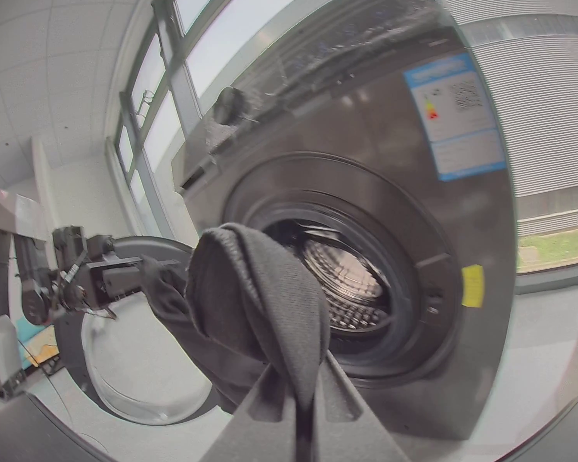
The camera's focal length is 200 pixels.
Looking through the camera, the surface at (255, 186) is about 31.4 cm away.
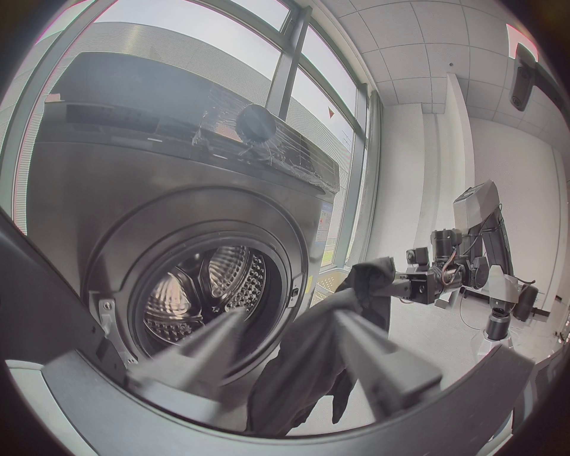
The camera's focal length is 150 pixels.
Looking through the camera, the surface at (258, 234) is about 27.3 cm away.
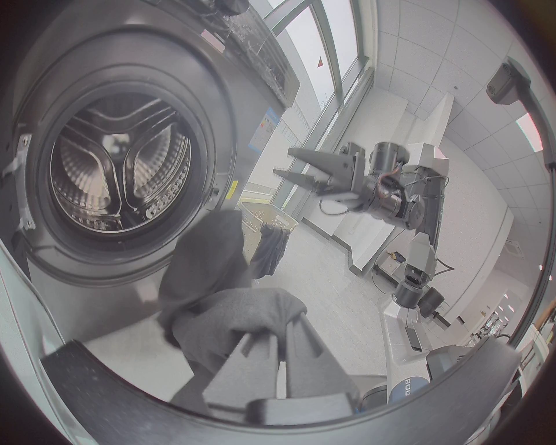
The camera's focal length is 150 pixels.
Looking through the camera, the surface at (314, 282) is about 112.1 cm away.
